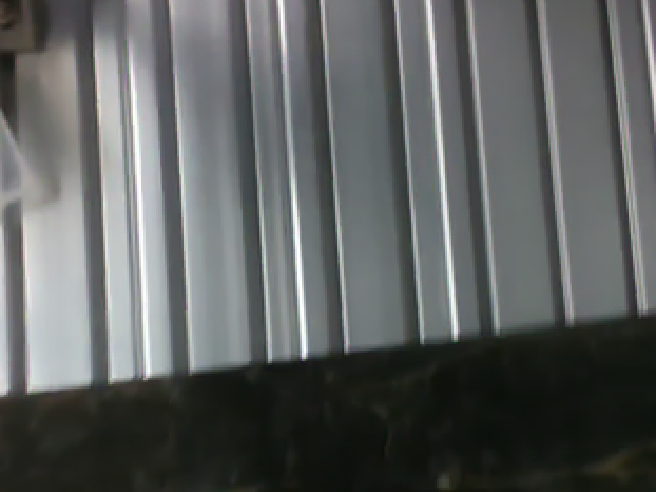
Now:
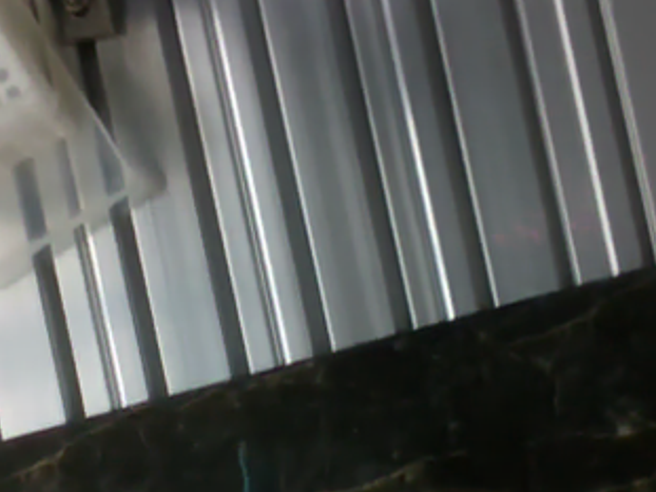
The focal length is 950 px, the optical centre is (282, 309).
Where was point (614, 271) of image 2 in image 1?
[455, 337]
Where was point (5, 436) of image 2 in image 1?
out of view
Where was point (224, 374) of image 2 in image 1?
[85, 380]
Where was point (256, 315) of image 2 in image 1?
[124, 331]
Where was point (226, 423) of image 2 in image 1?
[79, 426]
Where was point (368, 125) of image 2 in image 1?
[253, 174]
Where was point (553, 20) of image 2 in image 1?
[430, 110]
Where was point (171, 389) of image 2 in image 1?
[31, 388]
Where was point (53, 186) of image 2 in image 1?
out of view
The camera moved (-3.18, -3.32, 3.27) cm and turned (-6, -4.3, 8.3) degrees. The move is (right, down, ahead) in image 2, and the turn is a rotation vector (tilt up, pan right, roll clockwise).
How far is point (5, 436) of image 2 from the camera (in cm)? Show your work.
Same point in image 1: out of view, so can't triangulate
Depth ≈ 44.0 cm
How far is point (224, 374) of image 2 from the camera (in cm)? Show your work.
Same point in image 1: (85, 380)
Lens distortion: small
With the camera's turn undone = (85, 380) rotated by (6, 4.3, -8.3) degrees = (164, 303)
Disparity in y = 303 - 374 = -71 px
Pixels from centre = 303 - 309 = -6 px
Depth = (focal length * move down - pixels from centre * move ahead) / disparity = (950 * (-3.32) - (-6) * 3.27) / (-71) = (-3154 - (-19.62)) / (-71) = -3134.38 / (-71) = 44.1 cm
